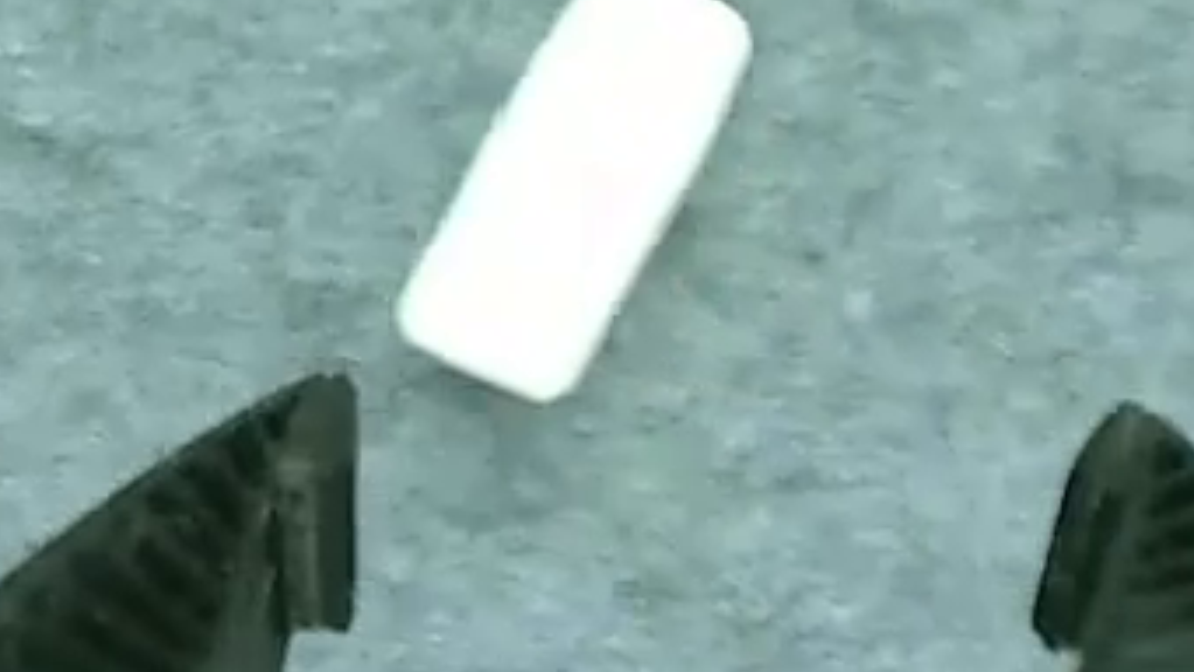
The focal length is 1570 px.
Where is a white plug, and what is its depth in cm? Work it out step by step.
Pixel: (597, 148)
Edge pixels: (504, 104), (682, 201)
Apparent size = sqrt((682 - 504)^2 + (201 - 104)^2) = 203 px
Real size: about 2.3 cm
Distance = focal length * real size / apparent size = 1570 * 2.3 / 203 = 17.8 cm
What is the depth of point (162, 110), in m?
0.199
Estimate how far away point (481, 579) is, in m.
0.219
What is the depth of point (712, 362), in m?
0.210
